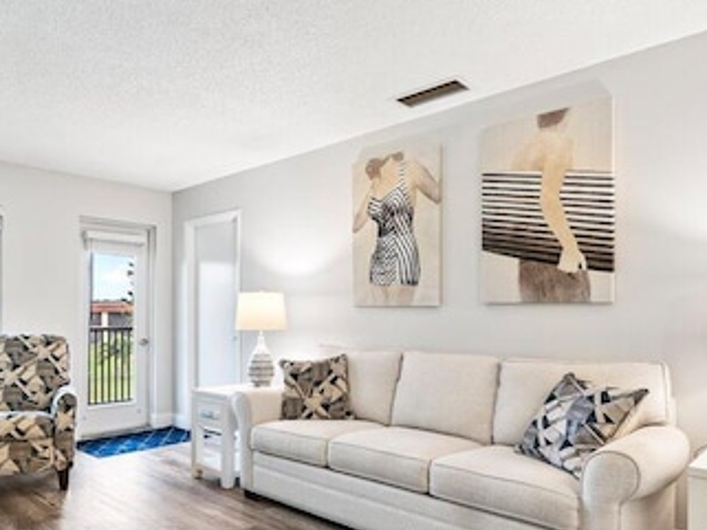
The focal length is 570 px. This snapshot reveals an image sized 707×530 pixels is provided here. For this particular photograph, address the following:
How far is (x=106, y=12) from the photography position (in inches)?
90.0

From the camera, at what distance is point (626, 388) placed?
270cm

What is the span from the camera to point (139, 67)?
2796 millimetres

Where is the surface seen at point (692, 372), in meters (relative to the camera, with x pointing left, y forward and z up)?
(-1.47, 2.81, -0.50)

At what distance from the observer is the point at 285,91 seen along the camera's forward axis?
3.23m

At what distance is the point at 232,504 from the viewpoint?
10.5 feet

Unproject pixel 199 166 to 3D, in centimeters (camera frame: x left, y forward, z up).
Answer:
(131, 464, 81)

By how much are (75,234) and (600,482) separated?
14.1ft

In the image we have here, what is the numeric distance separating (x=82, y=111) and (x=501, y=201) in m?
2.50

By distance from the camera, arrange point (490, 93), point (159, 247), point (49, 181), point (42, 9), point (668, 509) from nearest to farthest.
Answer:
1. point (42, 9)
2. point (668, 509)
3. point (490, 93)
4. point (49, 181)
5. point (159, 247)

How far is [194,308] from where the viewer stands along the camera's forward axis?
527 cm

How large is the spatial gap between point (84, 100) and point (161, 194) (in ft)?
7.72

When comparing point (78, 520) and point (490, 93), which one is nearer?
point (78, 520)

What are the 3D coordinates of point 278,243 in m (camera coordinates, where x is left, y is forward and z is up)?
(0.64, 4.57, 0.16)

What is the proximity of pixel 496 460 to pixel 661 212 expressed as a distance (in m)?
1.41

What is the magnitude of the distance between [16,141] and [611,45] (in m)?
3.65

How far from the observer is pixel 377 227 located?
393 centimetres

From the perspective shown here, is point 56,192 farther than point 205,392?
Yes

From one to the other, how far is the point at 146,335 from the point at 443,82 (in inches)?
141

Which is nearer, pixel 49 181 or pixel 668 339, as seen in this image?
pixel 668 339

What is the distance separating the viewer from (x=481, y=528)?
7.82 feet

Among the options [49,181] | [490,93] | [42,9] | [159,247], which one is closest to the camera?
[42,9]

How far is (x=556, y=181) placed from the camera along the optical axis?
3.22 metres
